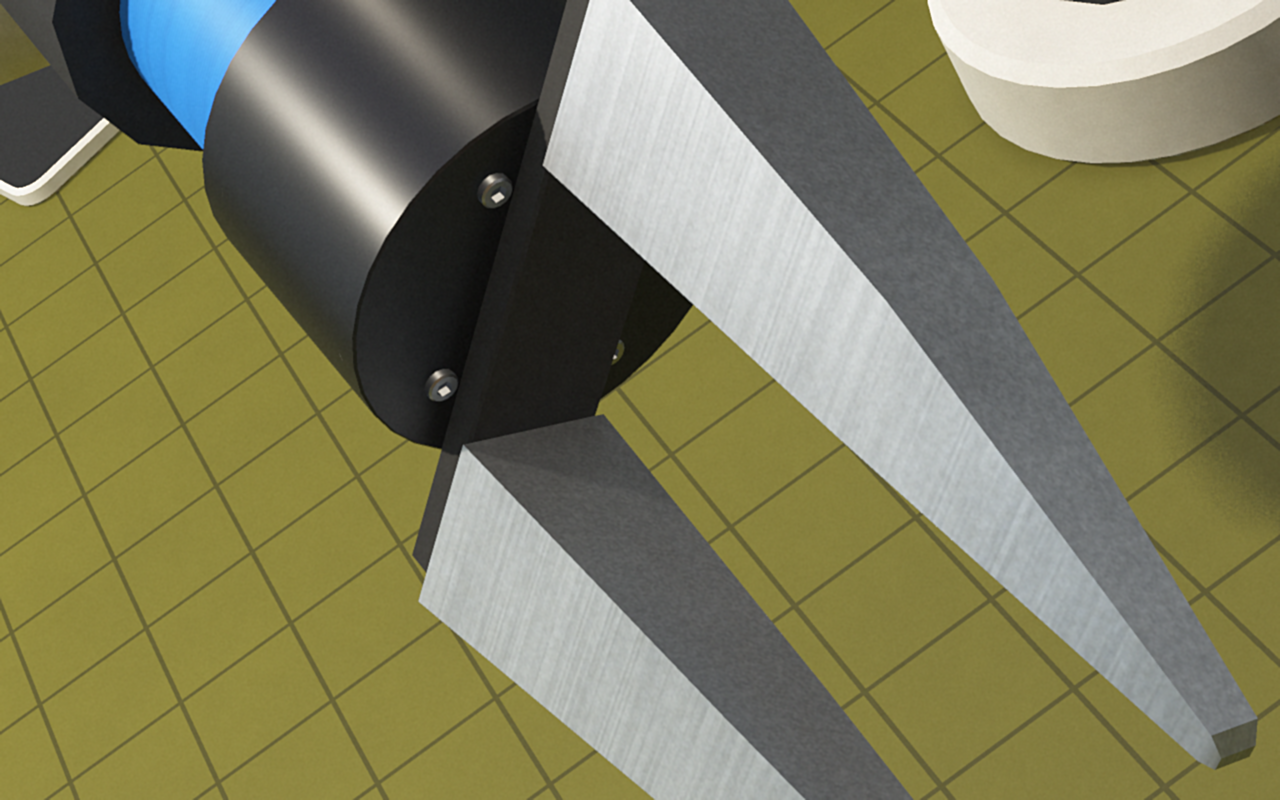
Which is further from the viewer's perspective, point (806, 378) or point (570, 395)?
point (570, 395)

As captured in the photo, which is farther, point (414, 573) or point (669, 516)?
point (414, 573)

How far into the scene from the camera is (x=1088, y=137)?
68.7cm

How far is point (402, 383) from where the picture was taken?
15.06 inches

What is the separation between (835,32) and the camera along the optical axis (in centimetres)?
79.0

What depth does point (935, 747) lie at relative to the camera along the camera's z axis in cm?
59.3

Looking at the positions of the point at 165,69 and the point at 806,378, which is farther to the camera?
the point at 165,69

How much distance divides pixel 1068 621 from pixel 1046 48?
0.40 m

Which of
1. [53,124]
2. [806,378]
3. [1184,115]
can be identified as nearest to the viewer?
[806,378]

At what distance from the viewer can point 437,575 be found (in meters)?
0.40

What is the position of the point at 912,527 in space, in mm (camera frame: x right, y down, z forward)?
(65, 30, 641)

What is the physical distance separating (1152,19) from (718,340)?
142 millimetres

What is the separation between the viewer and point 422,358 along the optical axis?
0.38 m

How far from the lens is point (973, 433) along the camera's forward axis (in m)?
0.31

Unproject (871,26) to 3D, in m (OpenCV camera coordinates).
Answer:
(0.068, -0.109, 0.784)

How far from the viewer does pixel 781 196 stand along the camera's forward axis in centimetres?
32.7

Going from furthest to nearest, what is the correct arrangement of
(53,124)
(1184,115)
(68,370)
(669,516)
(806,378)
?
(53,124)
(68,370)
(1184,115)
(669,516)
(806,378)

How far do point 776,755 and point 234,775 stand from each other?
1.182 ft

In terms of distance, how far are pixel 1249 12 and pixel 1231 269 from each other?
64mm

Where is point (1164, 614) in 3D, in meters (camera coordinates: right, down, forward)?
(0.059, 0.024, 0.304)

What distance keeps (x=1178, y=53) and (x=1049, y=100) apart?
0.121 feet

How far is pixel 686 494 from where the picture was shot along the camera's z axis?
68.5cm

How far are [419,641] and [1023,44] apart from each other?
218mm
